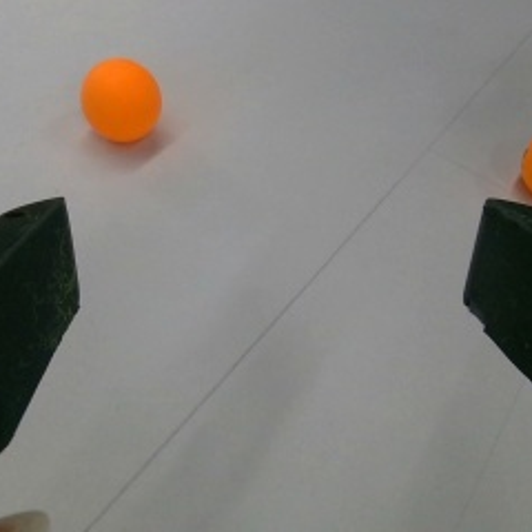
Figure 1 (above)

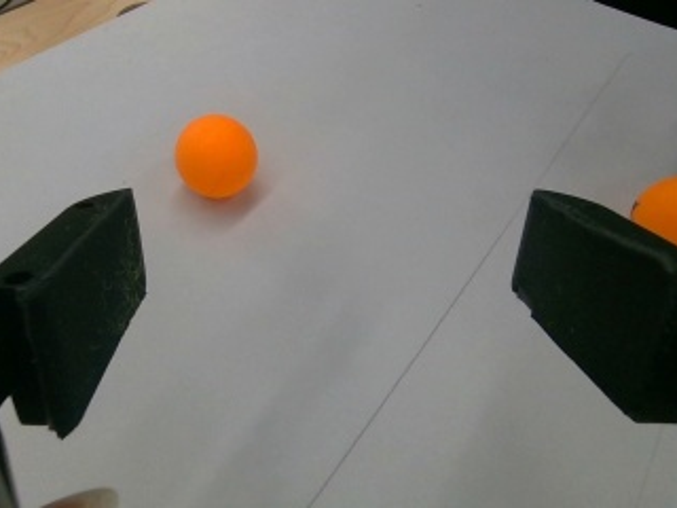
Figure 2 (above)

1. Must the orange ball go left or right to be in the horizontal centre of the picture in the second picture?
Right
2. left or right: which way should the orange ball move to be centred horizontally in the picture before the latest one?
Right
